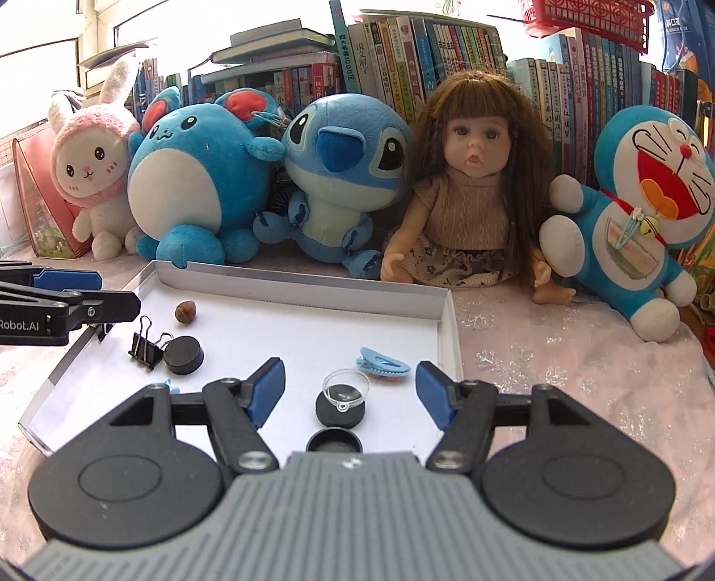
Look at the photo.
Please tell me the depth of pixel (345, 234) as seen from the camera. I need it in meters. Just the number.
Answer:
0.348
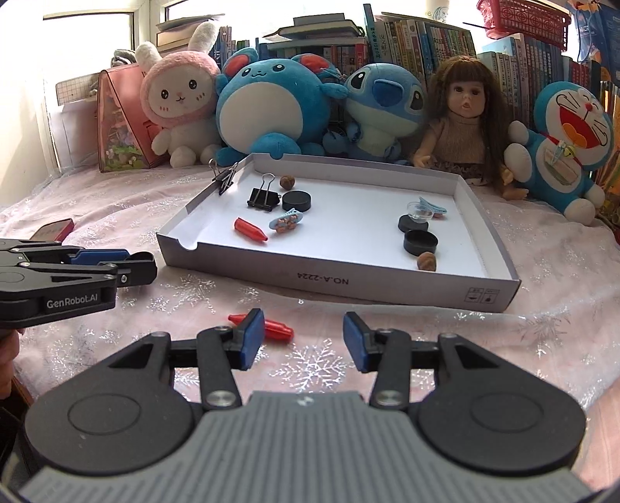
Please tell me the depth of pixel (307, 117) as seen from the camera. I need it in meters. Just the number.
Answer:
0.420
